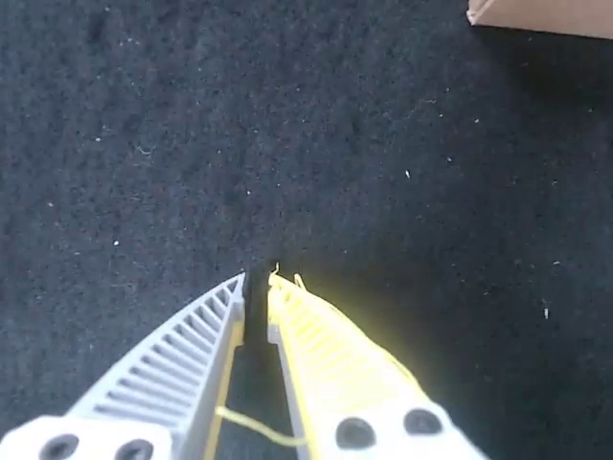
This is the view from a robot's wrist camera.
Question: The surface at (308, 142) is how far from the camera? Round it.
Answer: 0.14 m.

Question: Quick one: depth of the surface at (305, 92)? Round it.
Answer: 0.14 m.

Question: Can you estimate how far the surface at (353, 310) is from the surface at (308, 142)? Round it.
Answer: 0.05 m.

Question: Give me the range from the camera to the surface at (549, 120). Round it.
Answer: 0.14 m.

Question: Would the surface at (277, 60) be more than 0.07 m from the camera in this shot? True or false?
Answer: True.

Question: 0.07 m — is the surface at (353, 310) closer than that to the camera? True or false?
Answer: False.

